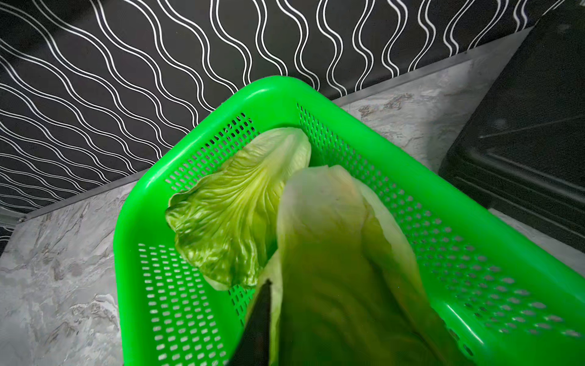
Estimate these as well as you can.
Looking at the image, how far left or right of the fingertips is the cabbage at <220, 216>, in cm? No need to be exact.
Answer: 6 cm to the left
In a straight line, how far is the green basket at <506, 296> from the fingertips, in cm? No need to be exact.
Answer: 14 cm
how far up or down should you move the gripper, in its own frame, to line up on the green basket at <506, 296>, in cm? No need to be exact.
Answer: 3 cm down
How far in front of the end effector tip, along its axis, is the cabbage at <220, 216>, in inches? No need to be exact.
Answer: 3 in
